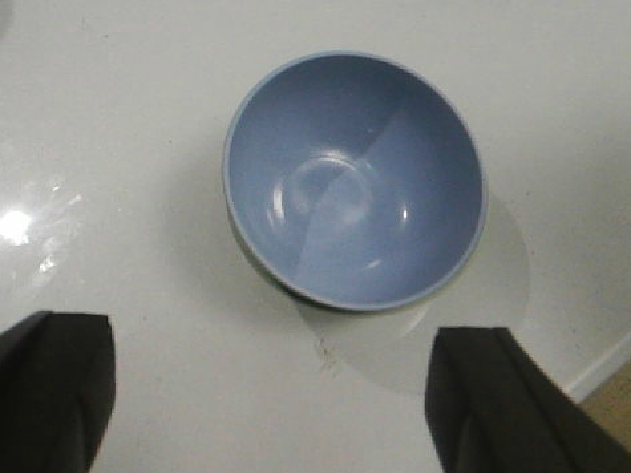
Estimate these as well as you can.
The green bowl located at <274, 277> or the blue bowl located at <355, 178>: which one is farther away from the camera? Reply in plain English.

For the green bowl located at <274, 277> versus the blue bowl located at <355, 178>, the deeper object is the blue bowl.

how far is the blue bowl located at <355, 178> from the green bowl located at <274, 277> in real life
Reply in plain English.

A straight line from the green bowl located at <274, 277> to the blue bowl located at <355, 178> would be 11 cm long.

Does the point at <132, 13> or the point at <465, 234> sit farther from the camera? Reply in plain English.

Of the point at <132, 13> and the point at <465, 234>, the more distant from the viewpoint is the point at <132, 13>.

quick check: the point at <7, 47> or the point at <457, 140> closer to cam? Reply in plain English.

In this photo, of the point at <7, 47> and the point at <457, 140>, the one closer to the camera is the point at <457, 140>.

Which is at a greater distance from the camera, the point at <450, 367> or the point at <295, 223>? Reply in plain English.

Of the point at <450, 367> and the point at <295, 223>, the camera is farther from the point at <295, 223>.

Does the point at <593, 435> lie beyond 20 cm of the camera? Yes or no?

no

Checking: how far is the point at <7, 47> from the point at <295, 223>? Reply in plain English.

The segment joining the point at <7, 47> and the point at <295, 223> has a length of 23 cm.

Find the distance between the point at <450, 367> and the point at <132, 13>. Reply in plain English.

Taking depth into account, the point at <450, 367> and the point at <132, 13> are 40 cm apart.

